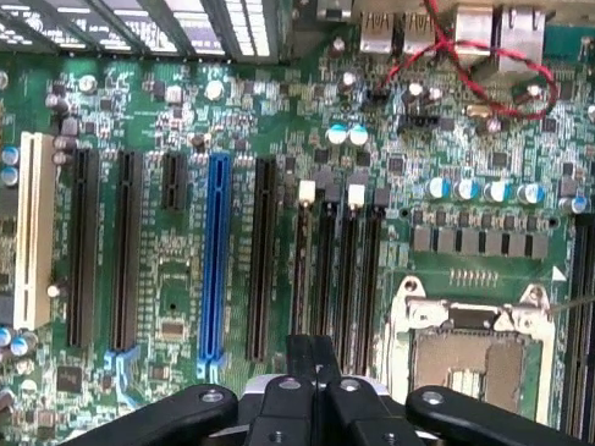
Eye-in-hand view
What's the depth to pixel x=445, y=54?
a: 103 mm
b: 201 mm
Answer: b
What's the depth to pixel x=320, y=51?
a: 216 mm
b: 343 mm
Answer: a
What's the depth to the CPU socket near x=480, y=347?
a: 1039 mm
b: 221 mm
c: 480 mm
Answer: b
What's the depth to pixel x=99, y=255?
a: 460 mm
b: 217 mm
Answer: b
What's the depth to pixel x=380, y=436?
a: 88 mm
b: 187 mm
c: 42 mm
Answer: a
